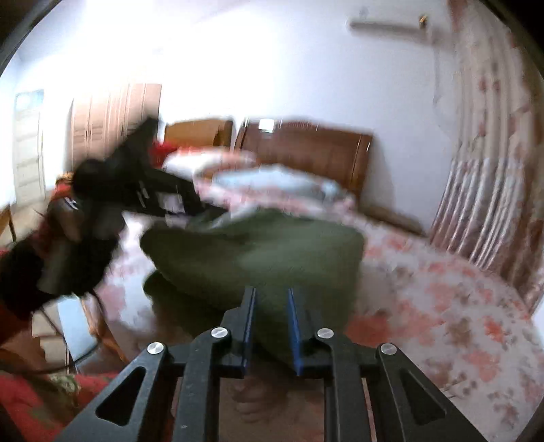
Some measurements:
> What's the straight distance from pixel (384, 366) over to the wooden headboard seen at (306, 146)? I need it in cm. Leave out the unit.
202
